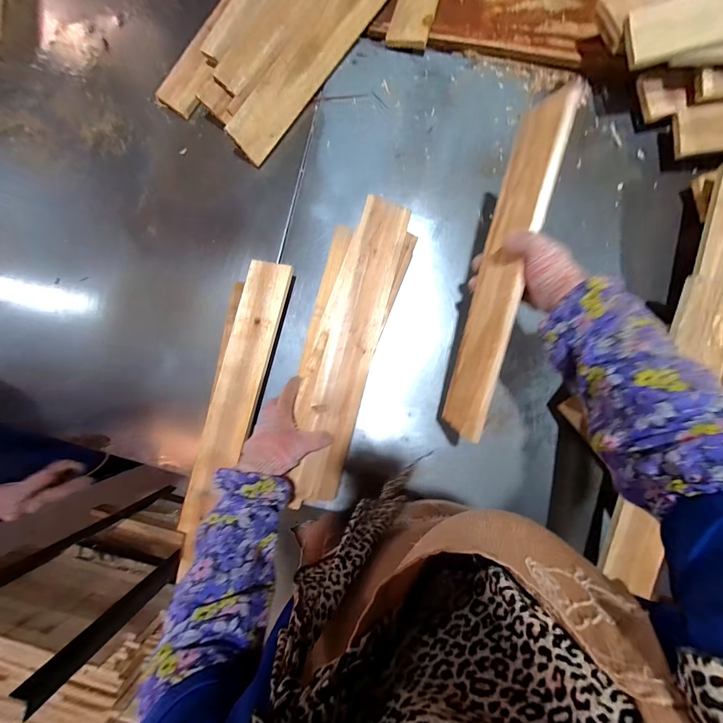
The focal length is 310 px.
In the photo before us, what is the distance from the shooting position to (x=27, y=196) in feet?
2.112

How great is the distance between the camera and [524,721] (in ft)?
0.476

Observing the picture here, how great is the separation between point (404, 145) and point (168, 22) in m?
0.556

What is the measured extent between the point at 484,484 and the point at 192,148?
0.835m

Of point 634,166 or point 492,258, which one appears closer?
point 492,258

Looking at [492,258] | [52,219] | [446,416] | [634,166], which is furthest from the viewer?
[52,219]

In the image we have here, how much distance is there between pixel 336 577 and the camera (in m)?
0.230

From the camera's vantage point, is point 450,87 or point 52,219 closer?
point 450,87

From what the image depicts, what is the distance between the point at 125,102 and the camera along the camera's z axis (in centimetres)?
59.8

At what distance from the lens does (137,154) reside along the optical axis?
24.21 inches

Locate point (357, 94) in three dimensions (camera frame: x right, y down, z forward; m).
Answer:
(-0.009, -0.525, 0.609)

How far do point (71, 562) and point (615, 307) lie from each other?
4.282ft

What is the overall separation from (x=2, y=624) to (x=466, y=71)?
1.560m

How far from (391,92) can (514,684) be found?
826 millimetres

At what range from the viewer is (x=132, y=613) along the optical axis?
702mm

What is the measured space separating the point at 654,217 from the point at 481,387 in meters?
0.520

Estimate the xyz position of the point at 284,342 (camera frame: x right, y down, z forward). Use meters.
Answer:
(-0.148, -0.037, 0.597)

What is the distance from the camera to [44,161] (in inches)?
25.73

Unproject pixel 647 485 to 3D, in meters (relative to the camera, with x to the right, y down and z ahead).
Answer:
(0.268, 0.116, 0.291)

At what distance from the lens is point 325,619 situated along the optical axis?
204mm

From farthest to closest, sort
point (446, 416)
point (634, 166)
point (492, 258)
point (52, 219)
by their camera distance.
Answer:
point (52, 219)
point (634, 166)
point (446, 416)
point (492, 258)

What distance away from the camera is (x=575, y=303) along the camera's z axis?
1.167ft
